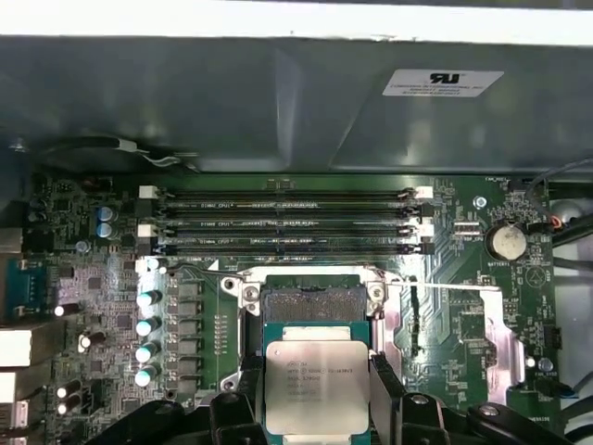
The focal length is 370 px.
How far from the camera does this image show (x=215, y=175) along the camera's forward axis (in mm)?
210

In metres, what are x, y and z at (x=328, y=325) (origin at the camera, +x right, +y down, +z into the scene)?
(0.014, 0.042, 0.157)

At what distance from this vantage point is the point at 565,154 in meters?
0.182

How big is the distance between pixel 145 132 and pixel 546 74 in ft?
0.461

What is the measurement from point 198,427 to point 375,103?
112 millimetres

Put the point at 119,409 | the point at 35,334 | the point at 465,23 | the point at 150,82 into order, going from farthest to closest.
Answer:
the point at 119,409 → the point at 35,334 → the point at 150,82 → the point at 465,23

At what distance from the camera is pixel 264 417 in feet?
0.488

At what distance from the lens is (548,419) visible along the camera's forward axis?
0.210 metres

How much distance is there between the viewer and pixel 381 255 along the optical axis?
210 millimetres

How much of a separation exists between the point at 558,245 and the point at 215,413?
0.231 meters

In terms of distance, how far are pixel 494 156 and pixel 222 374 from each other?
0.606ft

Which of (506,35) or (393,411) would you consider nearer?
(506,35)

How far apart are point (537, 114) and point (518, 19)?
0.080 m

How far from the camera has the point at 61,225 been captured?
0.674 feet

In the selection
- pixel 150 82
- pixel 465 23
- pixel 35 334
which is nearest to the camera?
pixel 465 23

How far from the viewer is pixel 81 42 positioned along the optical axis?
0.065 meters

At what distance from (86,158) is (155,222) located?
0.045 meters

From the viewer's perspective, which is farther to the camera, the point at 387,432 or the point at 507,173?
the point at 507,173

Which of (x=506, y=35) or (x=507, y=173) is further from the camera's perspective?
(x=507, y=173)

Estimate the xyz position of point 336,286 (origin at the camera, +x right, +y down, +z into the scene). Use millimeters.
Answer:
(24, 33, 206)

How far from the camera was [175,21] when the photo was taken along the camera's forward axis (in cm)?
6.3

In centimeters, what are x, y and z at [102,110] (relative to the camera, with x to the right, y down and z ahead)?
(-6.6, -4.0, 12.5)

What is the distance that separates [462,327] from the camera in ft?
0.692
